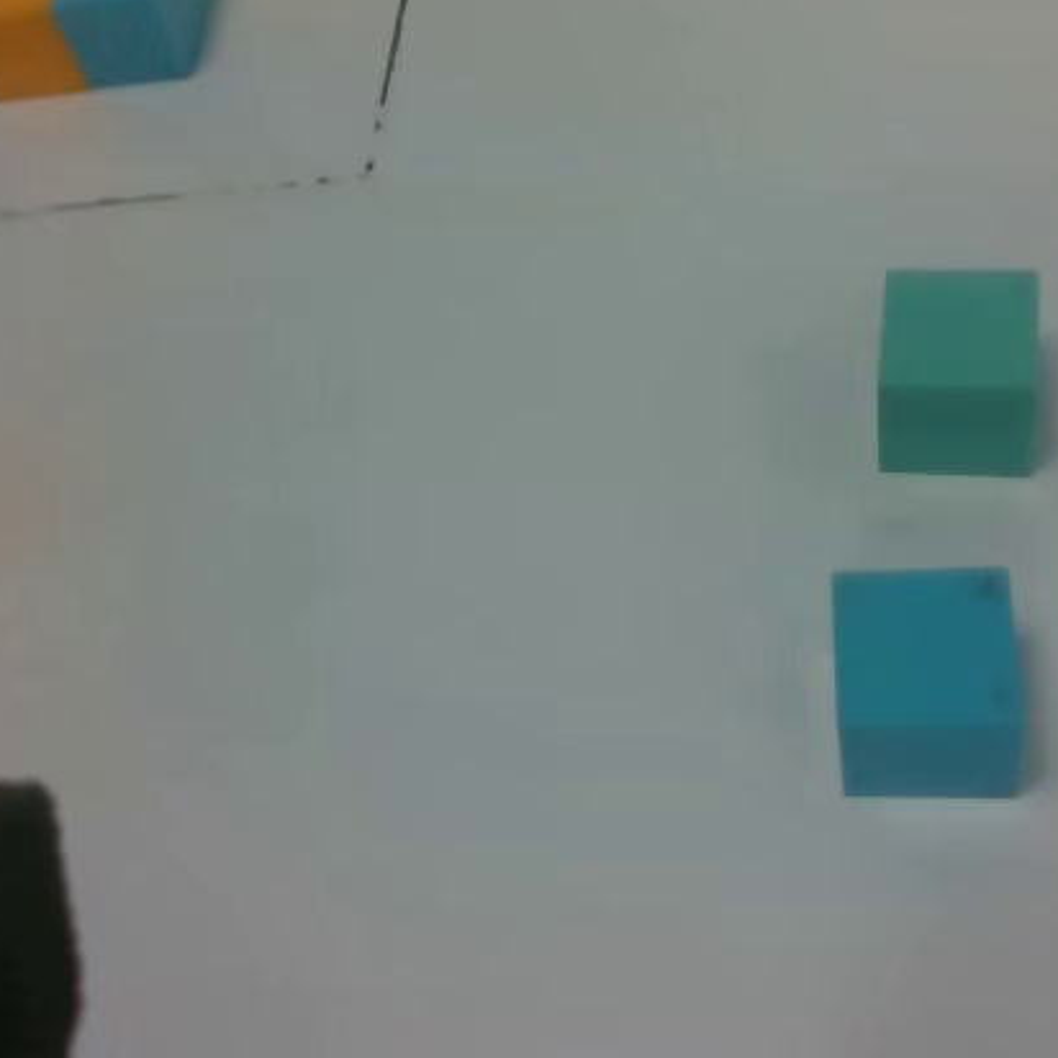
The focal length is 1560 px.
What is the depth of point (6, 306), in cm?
52.3
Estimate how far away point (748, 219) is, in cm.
49.6
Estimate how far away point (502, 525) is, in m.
0.436
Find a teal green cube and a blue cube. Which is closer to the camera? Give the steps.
Teal green cube: pixel (961, 373), depth ≈ 39.4 cm
Blue cube: pixel (930, 681), depth ≈ 35.0 cm
Depths: 35.0 < 39.4
Closer to the camera: blue cube
